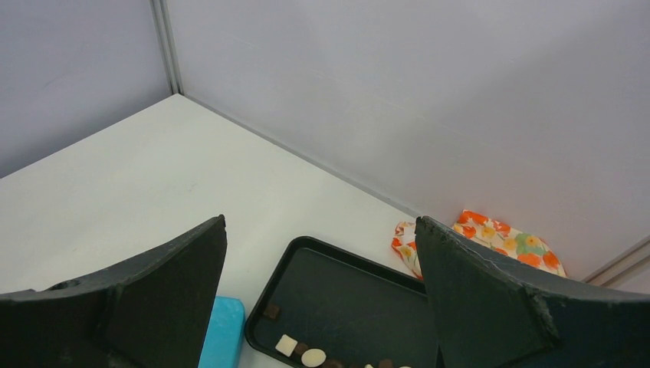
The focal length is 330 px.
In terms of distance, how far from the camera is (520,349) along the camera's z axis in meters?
0.070

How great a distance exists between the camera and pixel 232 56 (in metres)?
0.849

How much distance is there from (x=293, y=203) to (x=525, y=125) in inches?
19.40

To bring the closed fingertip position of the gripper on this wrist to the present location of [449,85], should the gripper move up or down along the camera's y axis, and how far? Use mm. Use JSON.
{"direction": "up", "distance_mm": 202}

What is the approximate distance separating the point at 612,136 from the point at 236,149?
780 mm

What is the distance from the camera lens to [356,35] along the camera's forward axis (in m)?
0.652

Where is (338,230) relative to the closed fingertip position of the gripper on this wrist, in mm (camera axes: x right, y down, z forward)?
(35, 84, 591)

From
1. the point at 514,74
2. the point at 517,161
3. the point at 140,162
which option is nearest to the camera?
the point at 514,74

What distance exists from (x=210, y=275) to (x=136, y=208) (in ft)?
2.262

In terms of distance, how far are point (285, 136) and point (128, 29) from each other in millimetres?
481

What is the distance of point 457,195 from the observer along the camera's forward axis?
73.7cm

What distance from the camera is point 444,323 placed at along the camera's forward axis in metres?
0.115

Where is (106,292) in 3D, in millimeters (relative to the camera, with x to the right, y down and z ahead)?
(-44, 22, 68)

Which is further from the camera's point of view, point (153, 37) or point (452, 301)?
point (153, 37)

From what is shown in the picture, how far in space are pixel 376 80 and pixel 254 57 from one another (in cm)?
32.4

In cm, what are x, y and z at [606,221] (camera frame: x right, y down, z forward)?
(51.9, 6.6, 60.2)

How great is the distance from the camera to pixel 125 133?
0.872 metres

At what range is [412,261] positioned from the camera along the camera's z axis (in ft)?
2.197

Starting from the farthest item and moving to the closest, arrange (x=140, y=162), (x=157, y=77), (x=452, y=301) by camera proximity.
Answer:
(x=157, y=77)
(x=140, y=162)
(x=452, y=301)

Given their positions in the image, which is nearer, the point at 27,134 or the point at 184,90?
the point at 27,134

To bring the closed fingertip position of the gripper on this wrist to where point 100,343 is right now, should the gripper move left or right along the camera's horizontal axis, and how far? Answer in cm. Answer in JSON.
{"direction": "left", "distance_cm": 4.3}

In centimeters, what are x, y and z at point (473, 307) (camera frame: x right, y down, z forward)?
(4.2, 3.4, 9.2)

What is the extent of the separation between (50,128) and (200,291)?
0.932 m

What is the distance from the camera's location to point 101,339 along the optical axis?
0.216ft

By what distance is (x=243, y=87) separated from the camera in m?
0.893

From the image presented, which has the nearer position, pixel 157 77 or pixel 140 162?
pixel 140 162

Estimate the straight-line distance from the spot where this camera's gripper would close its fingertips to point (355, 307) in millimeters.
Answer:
521
